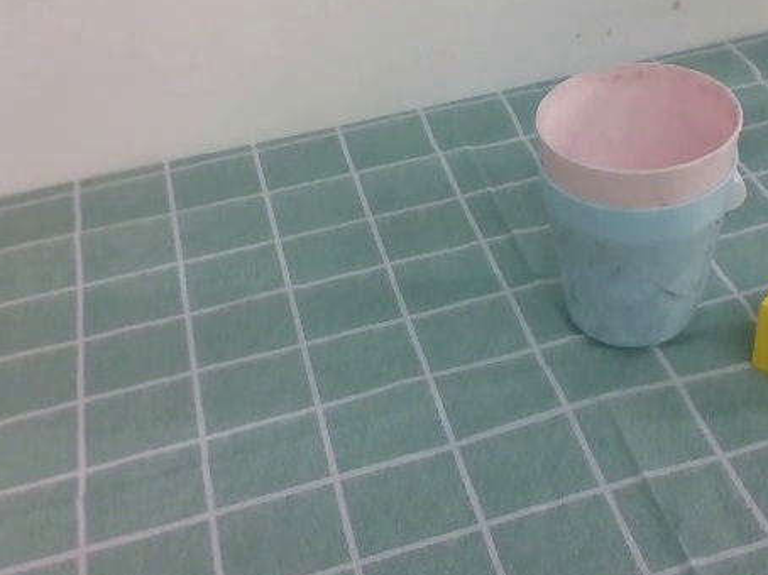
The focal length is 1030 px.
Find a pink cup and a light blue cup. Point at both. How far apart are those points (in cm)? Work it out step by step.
Pink cup: pixel (635, 136), depth: about 44.5 cm
Light blue cup: pixel (635, 268), depth: about 40.7 cm
Offset across the image: about 5.9 cm
Depth offset = 44.5 - 40.7 = 3.8 cm
Straight-line distance = sqrt(offset across the image^2 + depth offset^2) = sqrt(5.9^2 + 3.8^2) = 7.0 cm
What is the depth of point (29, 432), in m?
0.44
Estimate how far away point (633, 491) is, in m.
0.39
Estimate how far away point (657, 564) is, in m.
0.37
